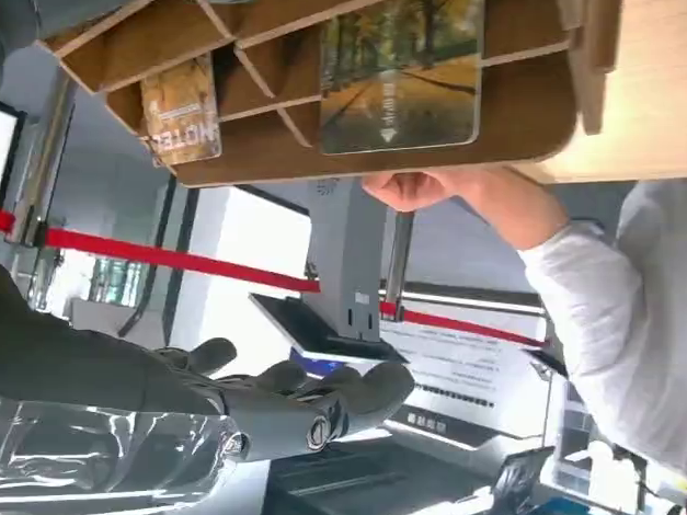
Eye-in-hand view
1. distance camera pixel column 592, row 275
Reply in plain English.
Looks like 62.8 centimeters.
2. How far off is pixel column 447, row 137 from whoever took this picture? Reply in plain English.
Depth: 13.0 centimeters.
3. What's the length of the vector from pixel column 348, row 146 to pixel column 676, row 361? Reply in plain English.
It's about 68.2 centimeters.
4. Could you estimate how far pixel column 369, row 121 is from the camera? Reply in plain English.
The depth is 14.0 centimeters.
